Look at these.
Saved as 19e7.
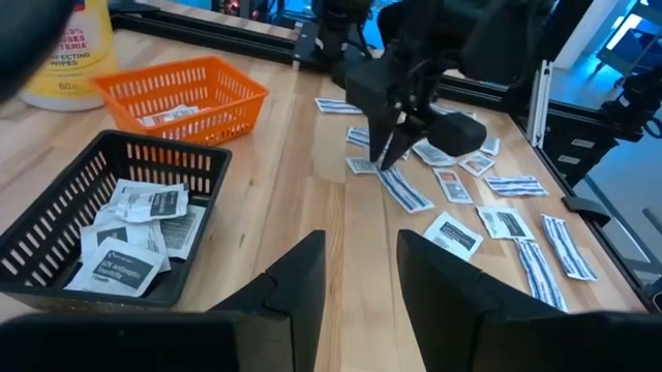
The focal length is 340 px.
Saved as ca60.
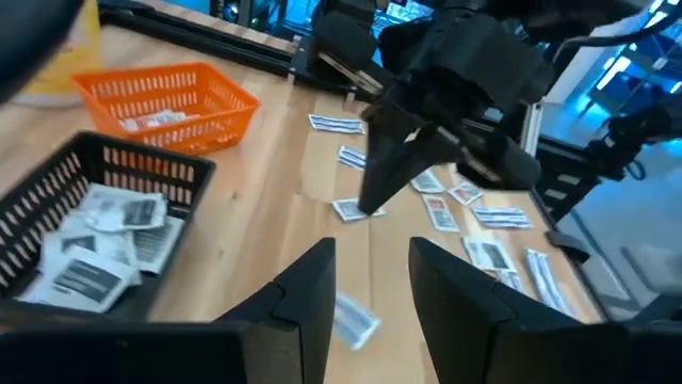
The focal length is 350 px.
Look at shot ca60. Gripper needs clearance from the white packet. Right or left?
right
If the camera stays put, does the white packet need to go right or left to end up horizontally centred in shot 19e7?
right
